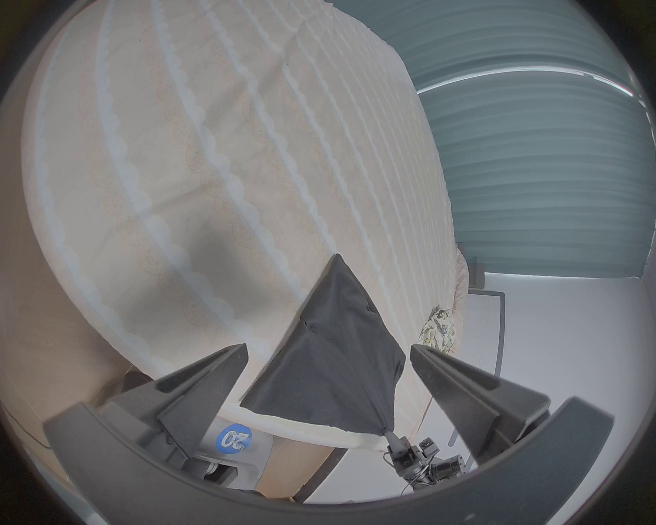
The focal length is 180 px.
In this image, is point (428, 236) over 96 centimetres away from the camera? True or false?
False

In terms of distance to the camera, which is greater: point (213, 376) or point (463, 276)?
Point (463, 276)

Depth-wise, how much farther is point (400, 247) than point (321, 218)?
Around 18.3 centimetres

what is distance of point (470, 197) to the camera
Around 120.1 centimetres

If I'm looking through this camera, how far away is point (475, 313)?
Around 122.1 centimetres

